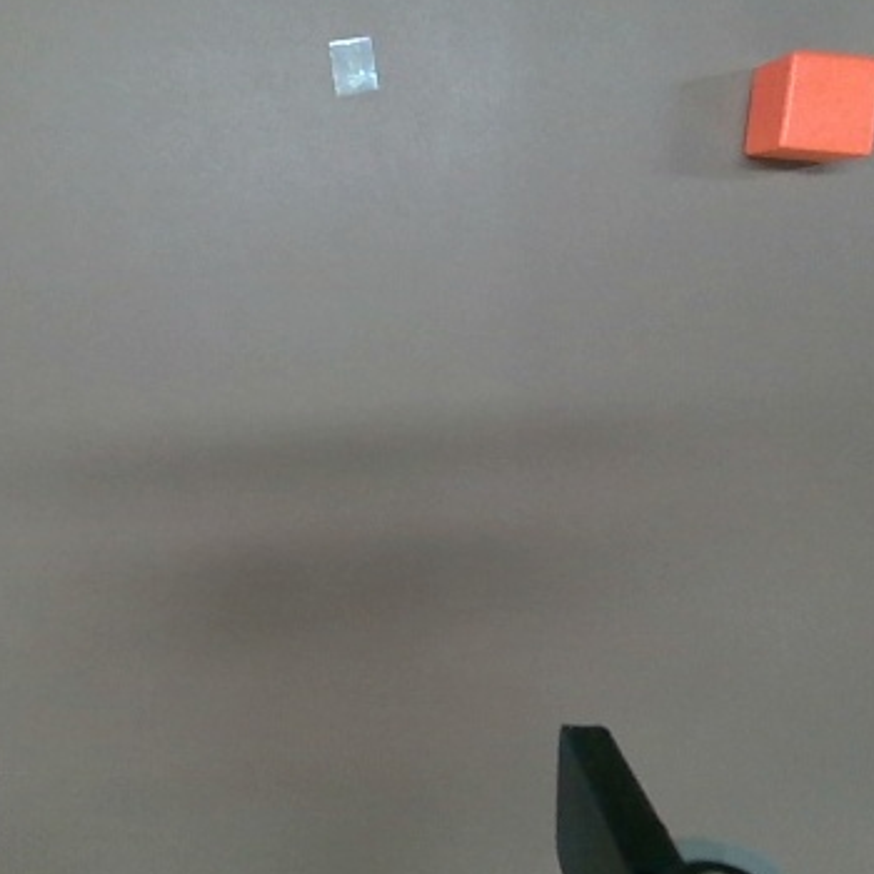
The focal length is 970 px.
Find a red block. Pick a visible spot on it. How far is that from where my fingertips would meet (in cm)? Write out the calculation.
Where the fingertips would meet: pixel (277, 746), depth ≈ 16.4 cm
Red block: pixel (815, 101), depth ≈ 48.7 cm
Ahead = object depth − fingertip depth = 48.7 − 16.4 = 32.3 cm
Right of the fingertips ≈ 25.2 cm
Down from the fingertips ≈ -20.4 cm
Straight-line distance = √(ahead² + right² + down²) = √(32.3² + 25.2² + (-20.4)²) = 45.8 cm
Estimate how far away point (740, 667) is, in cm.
58.8
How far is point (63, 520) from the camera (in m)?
0.577
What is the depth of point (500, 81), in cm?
53.5
